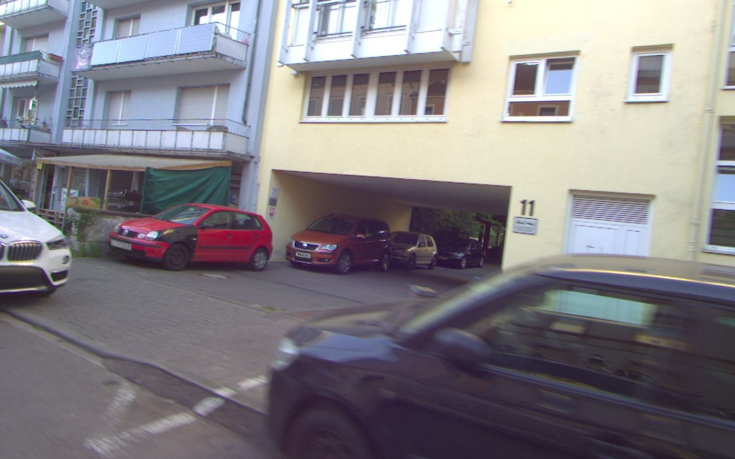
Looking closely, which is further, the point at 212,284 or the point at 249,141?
the point at 249,141

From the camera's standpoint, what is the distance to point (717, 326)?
1.71 m

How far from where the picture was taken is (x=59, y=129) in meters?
20.0

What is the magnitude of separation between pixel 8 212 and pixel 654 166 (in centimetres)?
1043

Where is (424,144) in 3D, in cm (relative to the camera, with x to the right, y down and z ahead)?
(135, -195, 1108)

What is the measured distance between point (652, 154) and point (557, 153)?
1.68 m

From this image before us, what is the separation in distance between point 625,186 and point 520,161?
2062mm

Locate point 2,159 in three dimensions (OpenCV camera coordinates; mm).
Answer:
(-14945, -2755, 19172)

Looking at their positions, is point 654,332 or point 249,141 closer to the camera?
point 654,332

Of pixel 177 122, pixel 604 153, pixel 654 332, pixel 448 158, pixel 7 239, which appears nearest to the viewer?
pixel 654 332

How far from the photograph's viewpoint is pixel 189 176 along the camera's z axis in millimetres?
12374

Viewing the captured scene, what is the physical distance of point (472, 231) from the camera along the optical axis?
78.0 ft

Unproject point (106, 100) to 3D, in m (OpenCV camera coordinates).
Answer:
(-10.32, -4.92, 18.48)

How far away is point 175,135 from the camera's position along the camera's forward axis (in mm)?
14372

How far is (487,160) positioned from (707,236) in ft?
14.1

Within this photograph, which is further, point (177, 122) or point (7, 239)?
point (177, 122)

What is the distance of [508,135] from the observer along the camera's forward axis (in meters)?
10.0

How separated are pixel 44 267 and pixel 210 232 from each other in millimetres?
4820

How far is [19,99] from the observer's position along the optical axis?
22683mm

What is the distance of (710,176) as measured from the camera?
8.19m

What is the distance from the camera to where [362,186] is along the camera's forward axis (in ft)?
48.0

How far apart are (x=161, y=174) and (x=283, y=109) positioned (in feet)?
12.5

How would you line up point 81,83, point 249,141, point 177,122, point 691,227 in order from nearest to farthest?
point 691,227 → point 249,141 → point 177,122 → point 81,83
